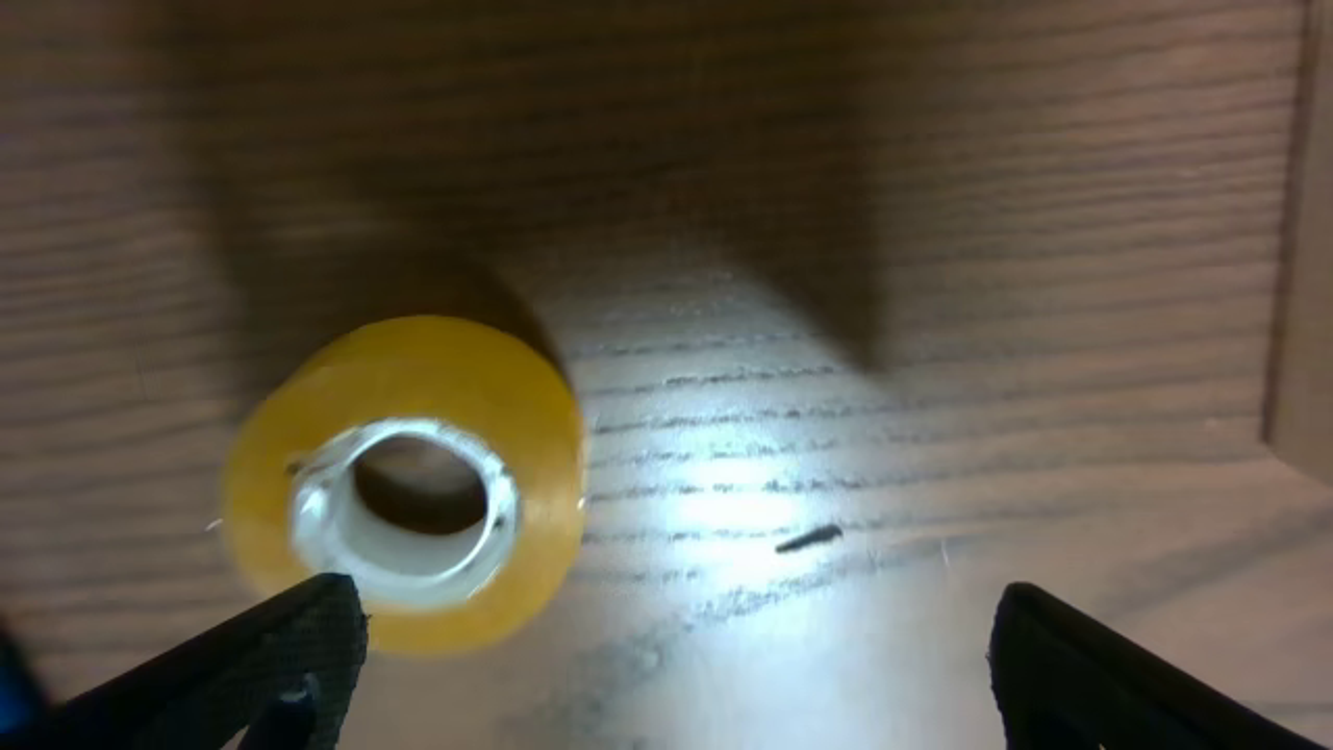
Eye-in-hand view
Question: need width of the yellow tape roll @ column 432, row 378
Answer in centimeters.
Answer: 5.4 centimeters.

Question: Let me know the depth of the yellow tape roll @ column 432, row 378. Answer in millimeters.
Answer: 97 millimeters.

